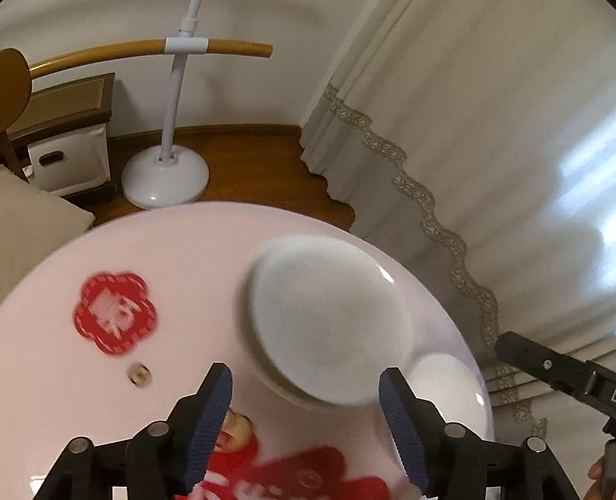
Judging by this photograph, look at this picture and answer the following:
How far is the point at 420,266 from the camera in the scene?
1069mm

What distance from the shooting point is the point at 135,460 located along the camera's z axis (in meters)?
0.054

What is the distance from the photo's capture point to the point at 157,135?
1258mm

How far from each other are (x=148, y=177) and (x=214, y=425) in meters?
1.235

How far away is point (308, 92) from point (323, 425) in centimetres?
162.6

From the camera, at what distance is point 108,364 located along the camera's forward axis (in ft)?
0.596

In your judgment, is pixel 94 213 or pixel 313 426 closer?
pixel 313 426

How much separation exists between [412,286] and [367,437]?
18.8 centimetres

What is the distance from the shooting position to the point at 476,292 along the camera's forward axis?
887 millimetres

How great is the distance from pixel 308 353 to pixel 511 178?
35.33 inches

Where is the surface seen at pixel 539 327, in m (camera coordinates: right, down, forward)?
(0.721, 0.203, 0.694)

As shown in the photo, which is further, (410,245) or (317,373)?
(410,245)

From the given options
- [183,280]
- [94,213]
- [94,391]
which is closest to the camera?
[94,391]

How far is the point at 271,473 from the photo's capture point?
182 millimetres

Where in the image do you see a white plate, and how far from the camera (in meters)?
(446, 382), 0.236 meters

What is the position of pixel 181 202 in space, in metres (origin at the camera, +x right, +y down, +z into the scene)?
(-0.505, -0.205, 1.121)

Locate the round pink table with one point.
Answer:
[41,367]

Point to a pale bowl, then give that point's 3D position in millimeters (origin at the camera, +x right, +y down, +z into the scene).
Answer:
(327, 319), at (14, 50, 211)

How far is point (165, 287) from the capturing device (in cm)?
23.6

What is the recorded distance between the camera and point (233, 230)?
0.294m
